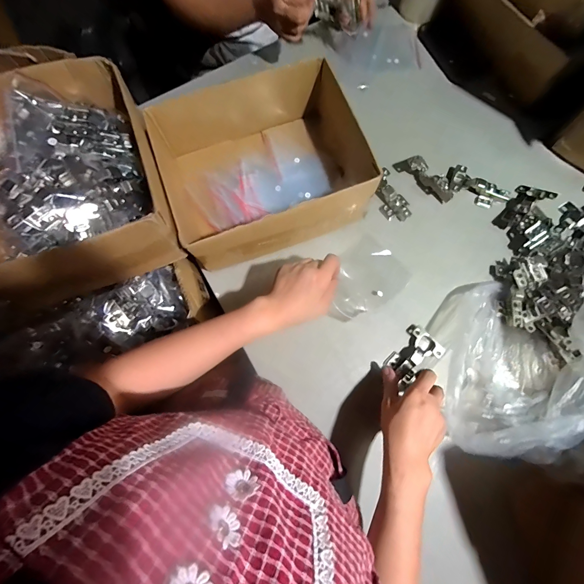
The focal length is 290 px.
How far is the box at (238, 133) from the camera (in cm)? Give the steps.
Edges: (165, 194), (363, 132)
Real size: about 36.0 cm
Size in the image = sqrt((363 - 165)^2 + (194 - 132)^2) = 207 px
Depth = focal length * real size / size in the image = 290 * 36.0 / 207 = 50.4 cm
